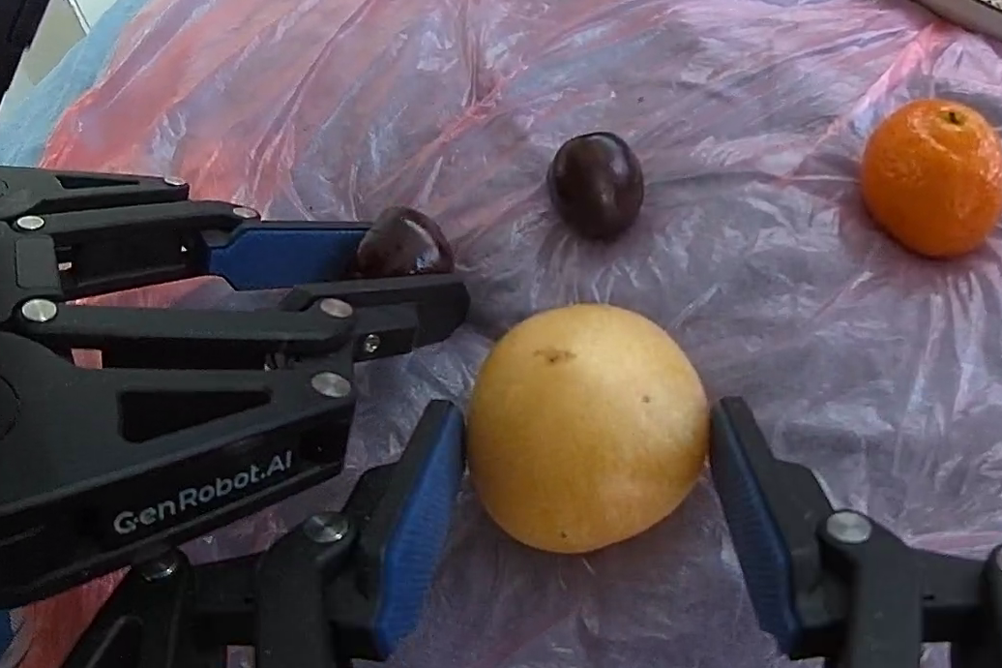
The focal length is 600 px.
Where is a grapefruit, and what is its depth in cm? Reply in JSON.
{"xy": [588, 429], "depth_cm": 10.2}
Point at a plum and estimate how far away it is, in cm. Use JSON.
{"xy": [402, 243], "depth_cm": 14.7}
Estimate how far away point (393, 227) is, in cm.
14.8
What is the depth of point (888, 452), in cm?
11.3
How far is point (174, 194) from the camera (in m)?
0.137
